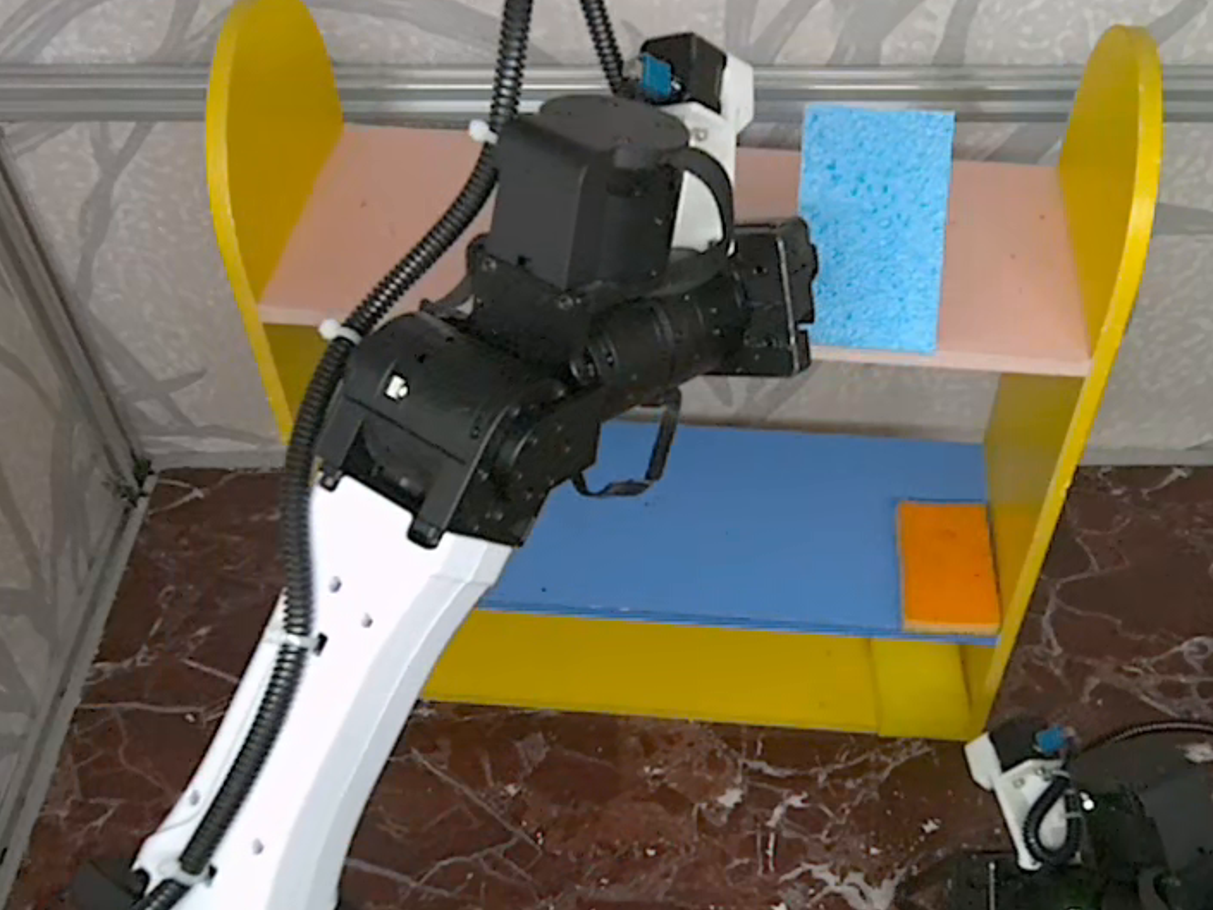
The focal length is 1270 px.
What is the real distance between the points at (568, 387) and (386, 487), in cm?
7.6
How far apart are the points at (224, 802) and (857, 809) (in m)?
0.627
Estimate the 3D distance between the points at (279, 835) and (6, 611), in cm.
76.7
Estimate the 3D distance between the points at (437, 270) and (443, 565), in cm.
12.0
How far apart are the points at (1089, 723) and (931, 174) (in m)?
0.566
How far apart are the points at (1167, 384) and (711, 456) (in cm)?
80.2
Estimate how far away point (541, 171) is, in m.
0.440
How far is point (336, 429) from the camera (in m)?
0.461
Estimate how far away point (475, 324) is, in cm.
48.6
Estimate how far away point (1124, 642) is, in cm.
110.8
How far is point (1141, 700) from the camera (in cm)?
107.0
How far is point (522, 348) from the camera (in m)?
0.479
